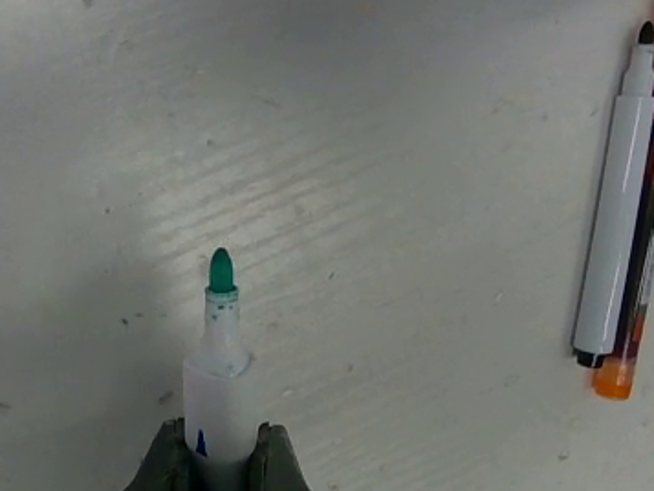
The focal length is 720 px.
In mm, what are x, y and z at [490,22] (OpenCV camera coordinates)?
(36, -50, 168)

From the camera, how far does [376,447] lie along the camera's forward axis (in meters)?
0.180

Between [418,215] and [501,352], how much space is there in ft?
0.157

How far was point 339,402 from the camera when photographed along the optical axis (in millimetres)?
172

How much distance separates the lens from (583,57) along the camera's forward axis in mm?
182

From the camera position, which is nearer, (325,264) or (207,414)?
(207,414)

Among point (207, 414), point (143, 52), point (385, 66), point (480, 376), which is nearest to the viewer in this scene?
point (207, 414)

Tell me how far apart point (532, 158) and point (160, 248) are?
3.71 inches

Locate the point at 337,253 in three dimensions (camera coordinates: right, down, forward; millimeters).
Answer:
(2, 2, 163)

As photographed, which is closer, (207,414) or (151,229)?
(207,414)

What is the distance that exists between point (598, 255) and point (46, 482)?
0.485 ft

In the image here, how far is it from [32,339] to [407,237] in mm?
87

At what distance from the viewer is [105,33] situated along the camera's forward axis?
13.3cm

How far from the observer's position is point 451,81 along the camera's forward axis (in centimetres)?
16.7

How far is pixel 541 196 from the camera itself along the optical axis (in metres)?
0.185

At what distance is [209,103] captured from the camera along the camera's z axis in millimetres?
144

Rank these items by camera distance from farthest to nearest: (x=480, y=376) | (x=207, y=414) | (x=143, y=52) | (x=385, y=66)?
(x=480, y=376) > (x=385, y=66) > (x=143, y=52) > (x=207, y=414)

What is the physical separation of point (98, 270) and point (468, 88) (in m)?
0.092

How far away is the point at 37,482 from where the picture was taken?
0.143 m

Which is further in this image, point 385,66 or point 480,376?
point 480,376

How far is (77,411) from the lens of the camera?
0.472ft

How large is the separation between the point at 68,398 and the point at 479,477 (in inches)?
4.55

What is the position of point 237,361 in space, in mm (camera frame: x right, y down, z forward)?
(-15, 19, 116)
